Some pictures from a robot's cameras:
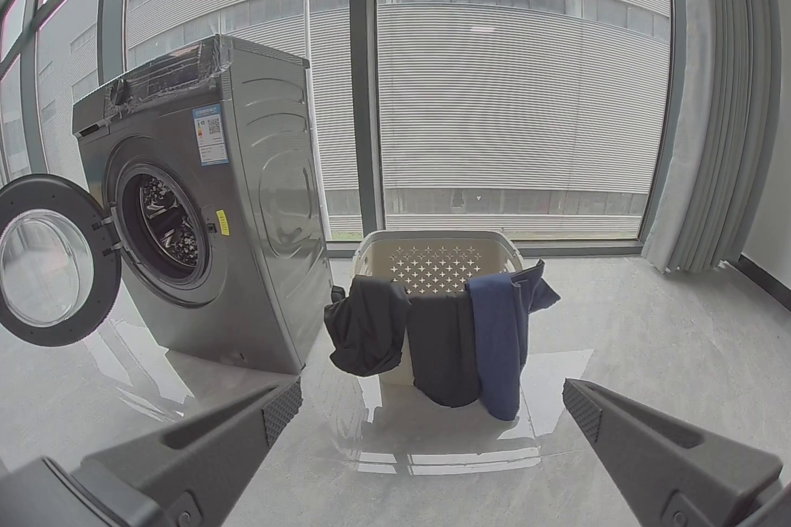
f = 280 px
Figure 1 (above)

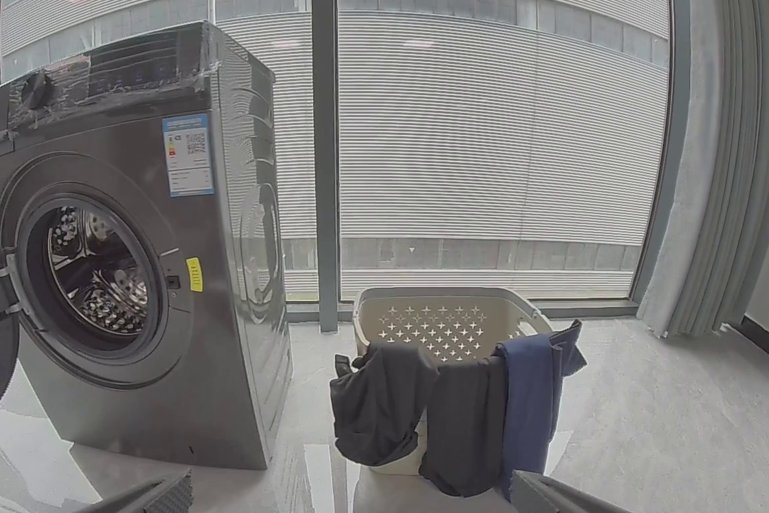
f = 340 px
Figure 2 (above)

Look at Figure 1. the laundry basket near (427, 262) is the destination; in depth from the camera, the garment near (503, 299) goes farther
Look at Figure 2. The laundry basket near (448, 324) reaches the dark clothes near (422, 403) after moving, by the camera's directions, 12.0cm left, 11.5cm down and 24.7cm back.
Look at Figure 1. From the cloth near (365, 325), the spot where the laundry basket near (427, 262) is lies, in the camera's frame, 12.3cm right, 10.7cm up and 25.8cm forward.
